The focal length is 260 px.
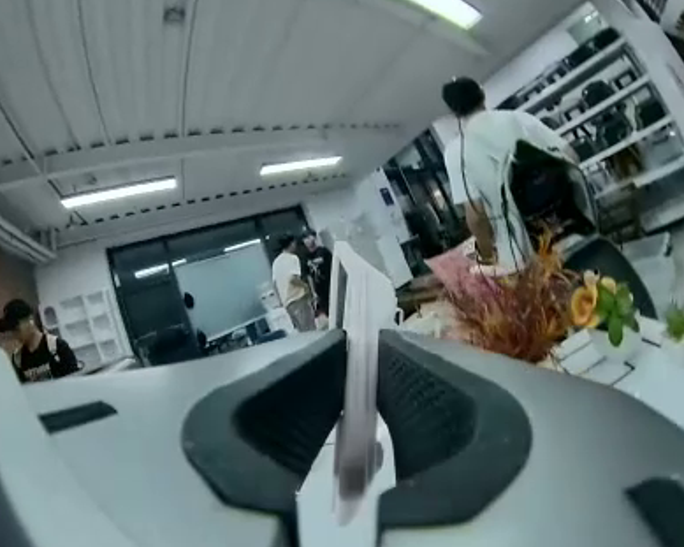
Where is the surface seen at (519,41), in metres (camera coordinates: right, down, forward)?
(2.138, -2.660, 1.966)

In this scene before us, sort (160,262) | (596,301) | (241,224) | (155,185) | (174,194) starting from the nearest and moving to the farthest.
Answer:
(596,301) < (155,185) < (174,194) < (160,262) < (241,224)

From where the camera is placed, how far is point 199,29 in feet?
3.881

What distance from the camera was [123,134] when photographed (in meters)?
1.849

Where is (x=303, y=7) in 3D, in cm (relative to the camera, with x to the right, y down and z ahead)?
(-32.6, -181.7, 127.4)

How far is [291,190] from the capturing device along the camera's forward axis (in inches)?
189.39

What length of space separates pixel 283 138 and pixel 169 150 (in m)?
1.273

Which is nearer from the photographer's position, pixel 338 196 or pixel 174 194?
pixel 174 194

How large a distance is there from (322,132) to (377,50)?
4.414 ft

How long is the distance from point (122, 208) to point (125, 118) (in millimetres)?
1923

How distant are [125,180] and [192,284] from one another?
2.043 metres

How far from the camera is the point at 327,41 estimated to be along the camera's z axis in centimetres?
167.3

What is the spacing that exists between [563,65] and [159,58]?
3.781m

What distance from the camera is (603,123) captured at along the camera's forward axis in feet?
5.398

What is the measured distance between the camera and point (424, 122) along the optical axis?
3.545 metres

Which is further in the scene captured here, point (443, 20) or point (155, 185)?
point (155, 185)

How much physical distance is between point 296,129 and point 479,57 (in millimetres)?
2595

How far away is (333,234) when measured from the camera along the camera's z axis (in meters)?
4.675

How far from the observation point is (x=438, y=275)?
207.0 cm

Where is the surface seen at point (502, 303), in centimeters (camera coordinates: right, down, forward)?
(21.7, 5.0, 33.6)

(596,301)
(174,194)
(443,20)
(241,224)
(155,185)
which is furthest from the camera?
(241,224)

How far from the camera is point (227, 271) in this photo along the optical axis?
4488 millimetres

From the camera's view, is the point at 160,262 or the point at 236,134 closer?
the point at 236,134
